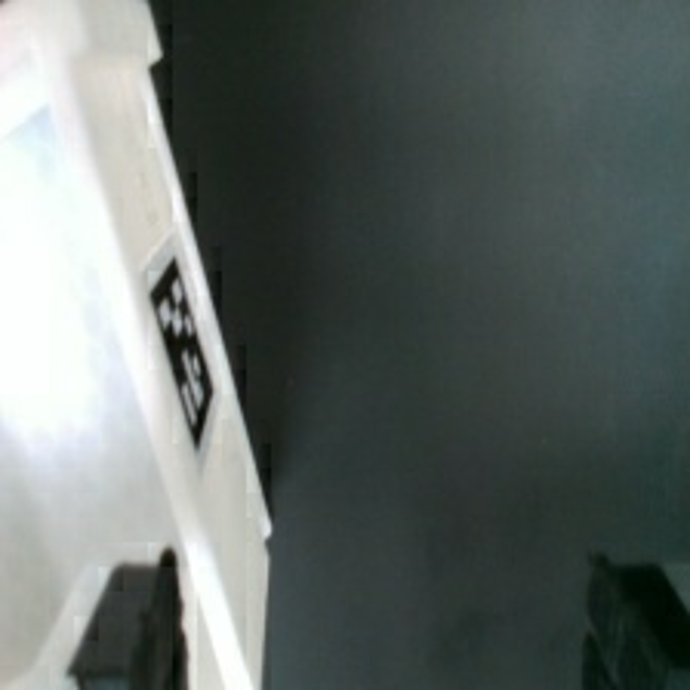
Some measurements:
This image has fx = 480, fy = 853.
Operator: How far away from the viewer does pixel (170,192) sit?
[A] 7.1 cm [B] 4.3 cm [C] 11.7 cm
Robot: C
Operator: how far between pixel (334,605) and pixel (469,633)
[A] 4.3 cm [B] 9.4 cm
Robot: A
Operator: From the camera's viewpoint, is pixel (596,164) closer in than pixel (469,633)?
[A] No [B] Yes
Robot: B
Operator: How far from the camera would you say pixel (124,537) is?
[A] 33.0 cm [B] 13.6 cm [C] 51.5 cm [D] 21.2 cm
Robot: B
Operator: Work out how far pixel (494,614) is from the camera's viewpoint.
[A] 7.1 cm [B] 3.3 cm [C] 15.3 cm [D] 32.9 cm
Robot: C
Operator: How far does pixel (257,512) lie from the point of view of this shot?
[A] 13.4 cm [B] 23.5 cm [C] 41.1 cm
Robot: A
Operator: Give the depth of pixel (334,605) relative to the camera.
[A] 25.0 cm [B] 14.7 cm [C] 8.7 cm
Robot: B
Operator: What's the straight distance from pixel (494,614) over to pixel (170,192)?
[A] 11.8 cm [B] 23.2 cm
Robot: A
